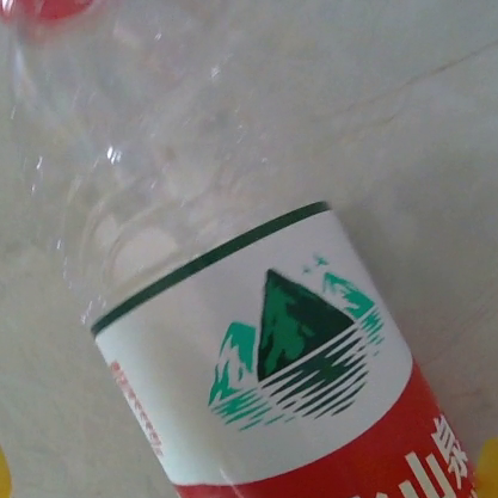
**In this image, is the bottle near column 275, row 394 less than 0.04 metres from the tips of the fingers?**
yes

